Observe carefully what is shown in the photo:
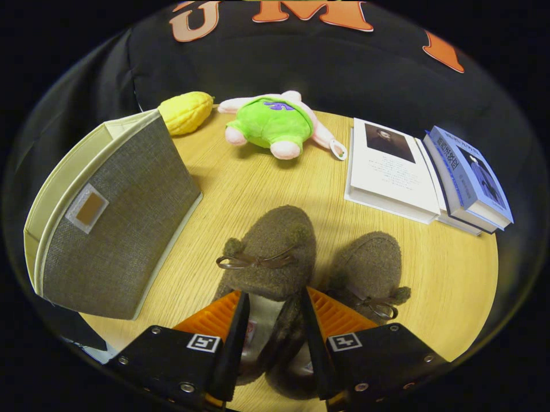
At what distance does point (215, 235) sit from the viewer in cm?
24.8

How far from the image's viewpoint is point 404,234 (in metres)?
0.23

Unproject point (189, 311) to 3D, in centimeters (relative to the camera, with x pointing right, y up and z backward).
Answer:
(-10.6, -14.9, -18.0)

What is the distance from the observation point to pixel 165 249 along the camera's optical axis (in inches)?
8.99

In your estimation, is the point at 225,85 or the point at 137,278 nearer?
the point at 137,278

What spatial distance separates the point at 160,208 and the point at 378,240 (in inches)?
9.94

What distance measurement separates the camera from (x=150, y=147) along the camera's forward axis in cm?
16.0

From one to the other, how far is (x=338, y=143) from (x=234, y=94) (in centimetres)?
49.6

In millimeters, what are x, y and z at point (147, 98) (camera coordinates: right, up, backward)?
(-659, 654, -640)

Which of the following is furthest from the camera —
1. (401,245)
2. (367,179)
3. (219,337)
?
(367,179)

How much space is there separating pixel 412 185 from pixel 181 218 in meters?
0.37

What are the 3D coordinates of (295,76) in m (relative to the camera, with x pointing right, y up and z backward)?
(0.064, 0.468, -0.451)

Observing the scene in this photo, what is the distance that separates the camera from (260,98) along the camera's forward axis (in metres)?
0.26

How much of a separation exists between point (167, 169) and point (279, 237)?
0.16 m

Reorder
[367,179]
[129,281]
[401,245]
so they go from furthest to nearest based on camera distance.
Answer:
[367,179] > [401,245] > [129,281]

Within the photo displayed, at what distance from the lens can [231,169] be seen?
1.075 ft

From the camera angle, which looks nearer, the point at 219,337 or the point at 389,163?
the point at 219,337

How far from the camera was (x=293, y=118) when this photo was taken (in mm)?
264

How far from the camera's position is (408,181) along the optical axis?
0.25 m

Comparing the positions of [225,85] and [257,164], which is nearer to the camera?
[257,164]

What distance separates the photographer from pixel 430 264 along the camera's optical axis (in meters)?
0.20

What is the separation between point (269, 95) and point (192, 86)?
1.897 feet

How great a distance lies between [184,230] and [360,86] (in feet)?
2.00
